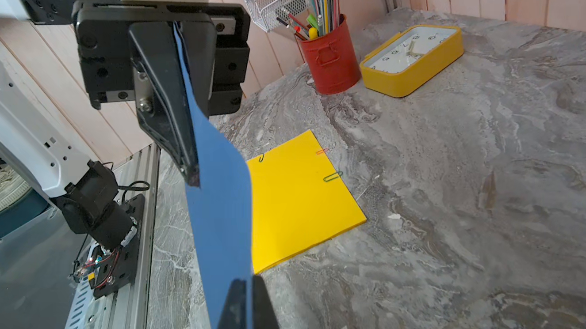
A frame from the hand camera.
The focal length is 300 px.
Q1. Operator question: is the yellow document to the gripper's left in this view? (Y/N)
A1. N

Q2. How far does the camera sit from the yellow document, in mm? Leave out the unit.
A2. 420

